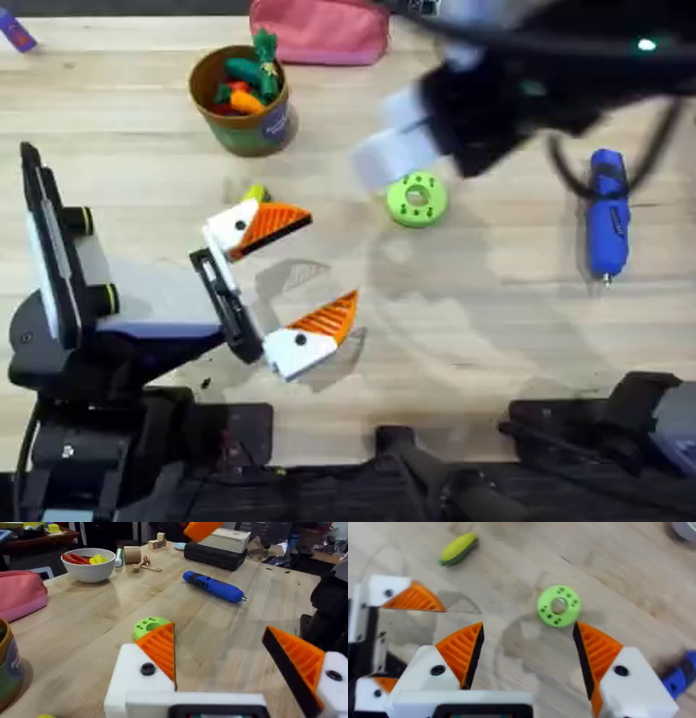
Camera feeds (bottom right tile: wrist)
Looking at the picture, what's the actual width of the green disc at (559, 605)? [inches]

3.5 inches.

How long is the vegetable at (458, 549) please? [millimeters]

94 millimeters.

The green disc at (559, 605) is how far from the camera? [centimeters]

42.7 centimeters.

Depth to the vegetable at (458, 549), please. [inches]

15.9 inches.

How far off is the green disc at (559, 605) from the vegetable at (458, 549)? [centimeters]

23.8 centimeters.

